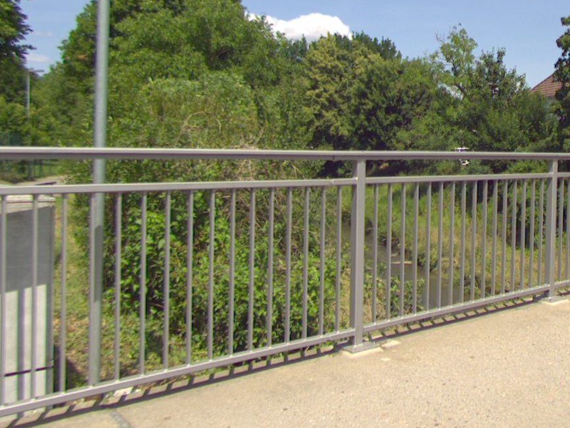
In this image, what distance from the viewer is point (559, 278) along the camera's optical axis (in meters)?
24.4

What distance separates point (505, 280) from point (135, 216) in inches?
910

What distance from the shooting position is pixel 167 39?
33.8 m

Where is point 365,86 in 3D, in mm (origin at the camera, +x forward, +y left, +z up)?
(69470, -8707, 13193)

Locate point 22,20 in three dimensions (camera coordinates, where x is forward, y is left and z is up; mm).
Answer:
(20775, 7607, 5554)

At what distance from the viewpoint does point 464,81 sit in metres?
48.5

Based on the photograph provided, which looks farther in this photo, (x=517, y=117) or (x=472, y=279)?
(x=517, y=117)

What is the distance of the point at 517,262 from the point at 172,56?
19.6 meters

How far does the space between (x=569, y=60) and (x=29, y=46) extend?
26039mm

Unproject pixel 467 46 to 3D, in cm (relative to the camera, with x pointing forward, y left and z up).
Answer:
(5150, -1501, 1328)

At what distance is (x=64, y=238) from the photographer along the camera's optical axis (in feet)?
11.7

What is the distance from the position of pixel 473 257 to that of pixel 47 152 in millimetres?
27819

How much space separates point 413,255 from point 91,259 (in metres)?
30.9

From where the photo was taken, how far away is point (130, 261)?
6749 mm

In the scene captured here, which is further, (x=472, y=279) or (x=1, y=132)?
(x=1, y=132)

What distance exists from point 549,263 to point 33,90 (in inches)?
2382

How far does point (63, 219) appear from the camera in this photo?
3.56 meters

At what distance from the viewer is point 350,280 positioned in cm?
2504

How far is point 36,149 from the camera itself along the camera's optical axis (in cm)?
332

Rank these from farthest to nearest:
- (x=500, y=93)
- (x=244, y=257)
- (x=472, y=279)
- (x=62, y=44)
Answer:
(x=62, y=44) > (x=500, y=93) > (x=472, y=279) > (x=244, y=257)

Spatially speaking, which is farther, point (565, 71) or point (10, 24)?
point (565, 71)

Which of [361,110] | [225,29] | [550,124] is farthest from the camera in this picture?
[361,110]

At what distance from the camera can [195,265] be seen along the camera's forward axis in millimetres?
6774
